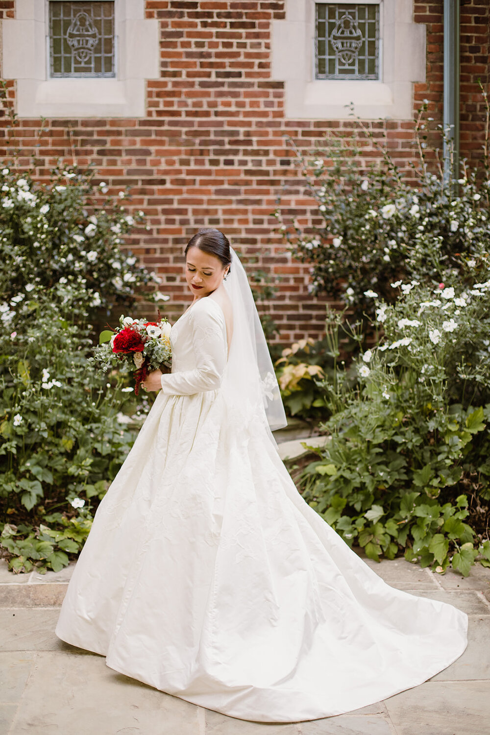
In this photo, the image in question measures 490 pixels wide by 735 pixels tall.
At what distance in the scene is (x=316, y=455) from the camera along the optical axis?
4691mm

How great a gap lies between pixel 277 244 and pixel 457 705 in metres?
4.14

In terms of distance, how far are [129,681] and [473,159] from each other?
5145 mm

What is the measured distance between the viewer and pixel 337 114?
562 cm

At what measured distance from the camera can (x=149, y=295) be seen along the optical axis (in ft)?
18.0

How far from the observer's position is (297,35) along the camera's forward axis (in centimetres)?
549

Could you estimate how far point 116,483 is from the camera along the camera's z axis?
9.12 feet

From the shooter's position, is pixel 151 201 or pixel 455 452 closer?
pixel 455 452

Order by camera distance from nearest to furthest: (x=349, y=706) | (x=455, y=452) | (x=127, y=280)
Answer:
(x=349, y=706) → (x=455, y=452) → (x=127, y=280)

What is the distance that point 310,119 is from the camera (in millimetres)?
5609

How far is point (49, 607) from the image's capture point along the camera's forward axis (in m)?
3.15

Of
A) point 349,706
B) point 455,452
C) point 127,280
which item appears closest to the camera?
point 349,706

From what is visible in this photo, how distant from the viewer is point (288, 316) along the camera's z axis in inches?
228

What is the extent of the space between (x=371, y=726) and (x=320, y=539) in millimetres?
806

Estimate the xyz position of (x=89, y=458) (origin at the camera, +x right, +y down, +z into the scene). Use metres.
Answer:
(-0.96, 0.56, 3.98)

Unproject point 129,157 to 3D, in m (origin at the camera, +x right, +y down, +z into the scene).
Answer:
(-1.01, -1.83, 5.59)

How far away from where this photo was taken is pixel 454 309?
414 centimetres

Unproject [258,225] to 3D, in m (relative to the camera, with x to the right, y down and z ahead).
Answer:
(0.12, -1.26, 5.71)

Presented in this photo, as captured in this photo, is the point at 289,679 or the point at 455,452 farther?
the point at 455,452

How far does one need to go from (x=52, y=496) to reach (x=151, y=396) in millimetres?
1160

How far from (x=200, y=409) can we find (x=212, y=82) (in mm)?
3830

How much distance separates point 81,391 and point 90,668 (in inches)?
78.6

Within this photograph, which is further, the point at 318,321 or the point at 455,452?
the point at 318,321
